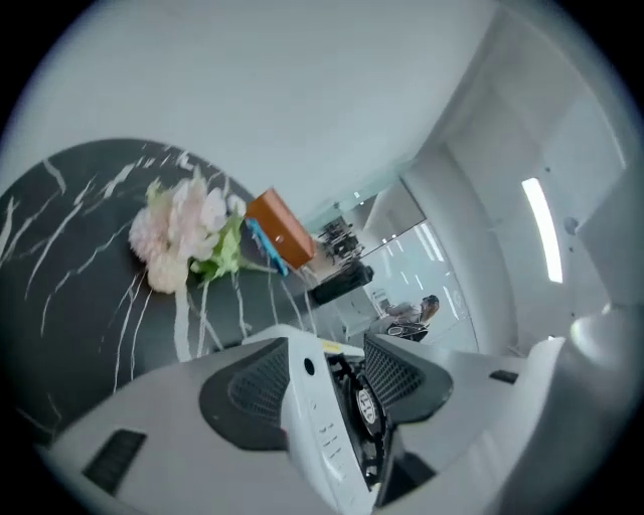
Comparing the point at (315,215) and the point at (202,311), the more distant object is the point at (315,215).
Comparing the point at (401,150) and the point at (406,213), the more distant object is the point at (406,213).
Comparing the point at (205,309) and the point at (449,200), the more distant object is the point at (449,200).
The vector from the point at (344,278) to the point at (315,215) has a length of 6.0 feet.
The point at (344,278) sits 1.6 feet from the camera.
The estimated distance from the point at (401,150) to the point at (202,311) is 7.7 feet.
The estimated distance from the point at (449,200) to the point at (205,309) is 11.0 feet.
